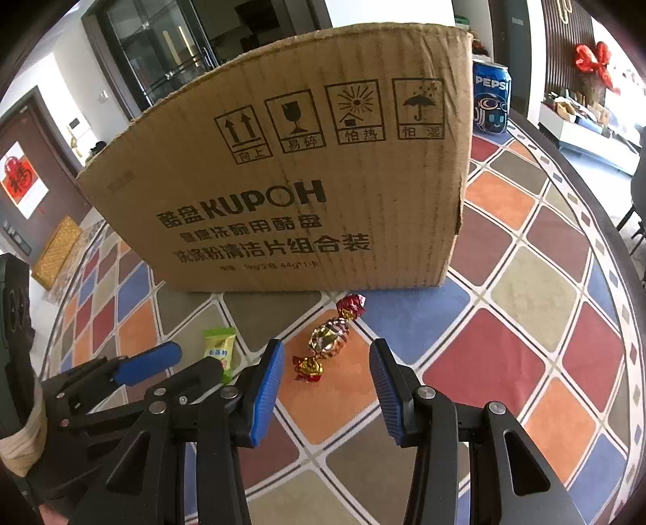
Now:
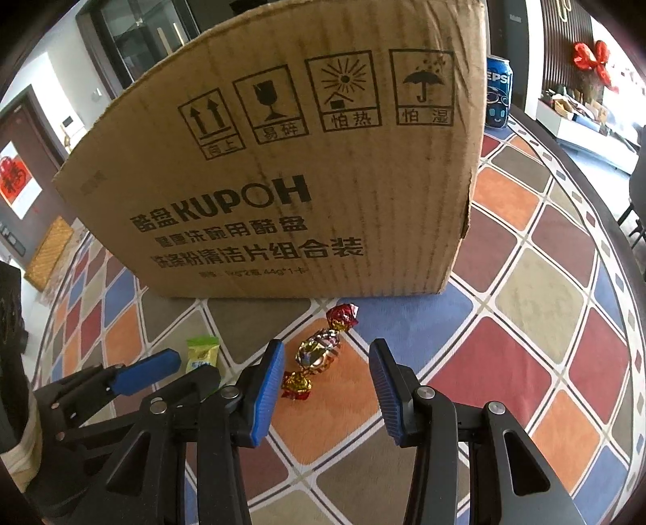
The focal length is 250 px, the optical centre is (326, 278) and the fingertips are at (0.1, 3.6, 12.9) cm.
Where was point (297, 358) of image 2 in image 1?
[310, 343]
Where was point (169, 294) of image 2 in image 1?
[186, 288]
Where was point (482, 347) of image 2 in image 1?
[479, 337]
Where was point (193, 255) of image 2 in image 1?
[215, 249]
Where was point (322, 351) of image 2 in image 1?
[333, 336]
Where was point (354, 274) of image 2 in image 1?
[361, 267]
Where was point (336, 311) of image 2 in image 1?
[345, 301]
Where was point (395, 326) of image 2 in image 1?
[398, 317]
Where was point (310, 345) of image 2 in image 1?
[322, 331]
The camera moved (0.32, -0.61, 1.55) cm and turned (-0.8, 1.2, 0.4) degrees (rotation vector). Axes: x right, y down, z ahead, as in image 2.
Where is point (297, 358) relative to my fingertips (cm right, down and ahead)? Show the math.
Same point in image 1: (310, 343)
Lens distortion: too large to triangulate
Estimated depth ≈ 12.5 cm
Right of the camera ≈ -1.5 cm
Down from the camera ≈ 4.2 cm
Offset = (right, down, depth) - fingertips = (-1.5, 4.2, 12.5) - (0.1, 3.6, 12.9) = (-1.6, 0.6, -0.4) cm
Would the fingertips close on that exact spot? yes
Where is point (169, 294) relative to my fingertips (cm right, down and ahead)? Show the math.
Same point in image 1: (186, 288)
Lens distortion: too large to triangulate
Estimated depth ≈ 18.5 cm
Right of the camera ≈ -13.6 cm
Down from the camera ≈ 1.4 cm
Offset = (right, down, depth) - fingertips = (-13.6, 1.4, 18.5) - (0.1, 3.6, 12.9) = (-13.7, -2.2, 5.6) cm
Would the fingertips close on that exact spot? no
